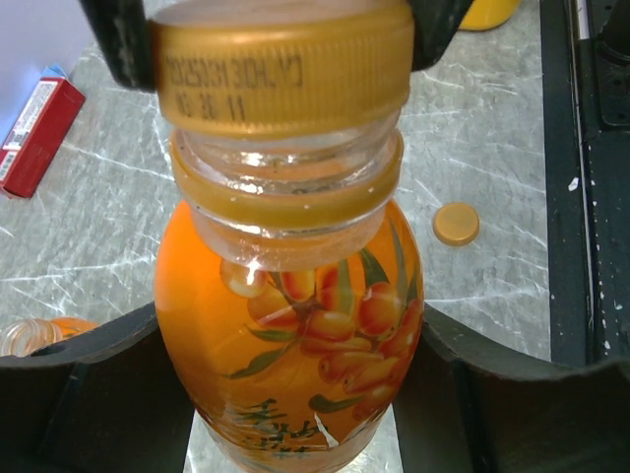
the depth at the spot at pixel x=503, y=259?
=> 33.6 cm
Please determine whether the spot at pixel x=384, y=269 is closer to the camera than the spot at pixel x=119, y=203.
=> yes
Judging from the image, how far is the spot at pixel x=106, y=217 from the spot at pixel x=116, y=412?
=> 47.5 cm
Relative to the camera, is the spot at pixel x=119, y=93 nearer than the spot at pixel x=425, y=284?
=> no
